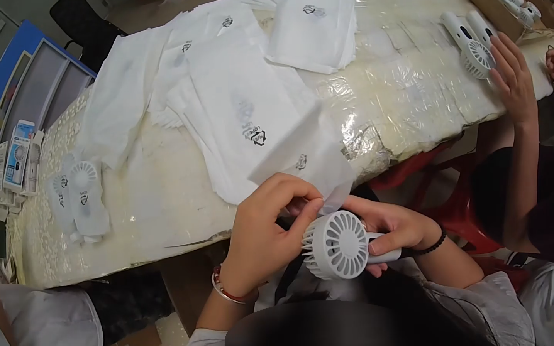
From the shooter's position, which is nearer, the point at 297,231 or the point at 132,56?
the point at 297,231

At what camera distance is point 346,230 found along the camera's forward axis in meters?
0.202

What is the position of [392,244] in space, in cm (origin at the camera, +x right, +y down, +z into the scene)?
(11.5, 7.2, 21.1)

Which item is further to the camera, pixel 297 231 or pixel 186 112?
pixel 186 112

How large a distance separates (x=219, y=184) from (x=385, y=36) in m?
0.333

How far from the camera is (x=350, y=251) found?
19.5cm

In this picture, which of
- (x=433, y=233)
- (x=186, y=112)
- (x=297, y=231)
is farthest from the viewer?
(x=186, y=112)

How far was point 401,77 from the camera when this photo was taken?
282 millimetres

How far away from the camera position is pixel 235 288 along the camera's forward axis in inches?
9.02

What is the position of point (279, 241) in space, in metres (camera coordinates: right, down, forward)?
(0.003, 0.064, 0.215)

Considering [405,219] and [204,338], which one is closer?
[405,219]

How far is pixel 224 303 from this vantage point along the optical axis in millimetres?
262

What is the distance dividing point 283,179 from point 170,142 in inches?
7.79

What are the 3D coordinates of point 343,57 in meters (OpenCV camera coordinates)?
(0.092, -0.158, 0.289)

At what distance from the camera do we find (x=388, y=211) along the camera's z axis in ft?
0.790

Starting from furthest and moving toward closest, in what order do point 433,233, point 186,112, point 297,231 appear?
point 186,112
point 433,233
point 297,231

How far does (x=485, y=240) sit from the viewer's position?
49.9 centimetres

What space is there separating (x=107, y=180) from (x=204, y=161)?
207 millimetres

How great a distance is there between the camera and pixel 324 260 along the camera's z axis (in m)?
0.181

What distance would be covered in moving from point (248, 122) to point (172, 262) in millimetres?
592

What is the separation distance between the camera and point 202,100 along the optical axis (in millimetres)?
313

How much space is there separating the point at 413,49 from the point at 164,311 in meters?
1.053

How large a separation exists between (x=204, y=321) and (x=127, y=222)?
0.637 feet
